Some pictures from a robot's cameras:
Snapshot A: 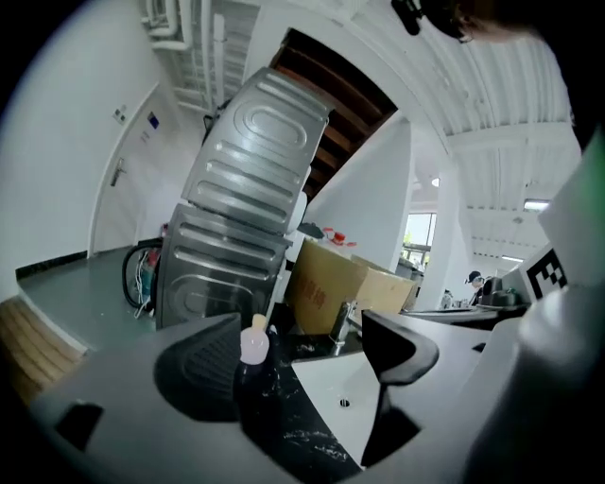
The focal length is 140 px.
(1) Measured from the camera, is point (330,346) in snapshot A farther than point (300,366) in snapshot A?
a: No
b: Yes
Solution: b
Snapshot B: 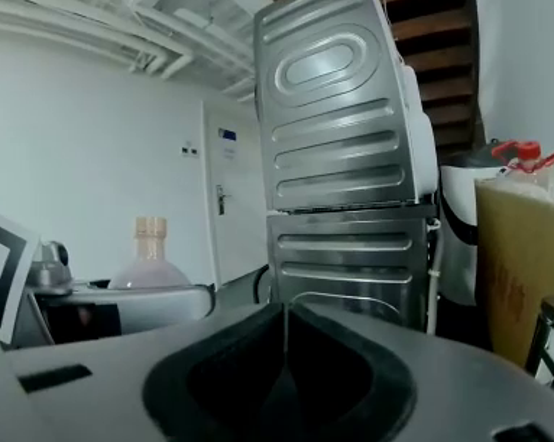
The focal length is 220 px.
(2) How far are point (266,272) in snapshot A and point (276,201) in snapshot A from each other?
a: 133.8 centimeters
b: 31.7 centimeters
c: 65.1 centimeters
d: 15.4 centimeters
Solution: b
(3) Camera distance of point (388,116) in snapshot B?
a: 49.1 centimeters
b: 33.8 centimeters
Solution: a
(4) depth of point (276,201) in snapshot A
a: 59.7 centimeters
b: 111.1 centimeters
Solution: a
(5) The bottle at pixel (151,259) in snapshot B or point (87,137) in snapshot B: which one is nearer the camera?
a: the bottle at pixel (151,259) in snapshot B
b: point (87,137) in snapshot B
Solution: a
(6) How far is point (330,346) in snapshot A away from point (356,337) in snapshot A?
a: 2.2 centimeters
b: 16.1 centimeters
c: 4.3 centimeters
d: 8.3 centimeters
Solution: b
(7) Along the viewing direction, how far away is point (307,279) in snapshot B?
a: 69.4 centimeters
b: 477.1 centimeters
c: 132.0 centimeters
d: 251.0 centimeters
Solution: a
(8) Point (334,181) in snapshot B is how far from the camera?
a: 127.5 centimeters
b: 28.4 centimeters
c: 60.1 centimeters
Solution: c
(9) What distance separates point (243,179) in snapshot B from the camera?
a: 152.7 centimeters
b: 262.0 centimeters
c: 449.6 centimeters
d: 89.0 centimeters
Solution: b
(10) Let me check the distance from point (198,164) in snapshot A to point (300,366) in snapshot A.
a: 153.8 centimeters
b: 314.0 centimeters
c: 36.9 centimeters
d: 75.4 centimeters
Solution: d
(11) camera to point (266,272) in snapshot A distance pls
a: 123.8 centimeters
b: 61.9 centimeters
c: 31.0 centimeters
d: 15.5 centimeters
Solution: b
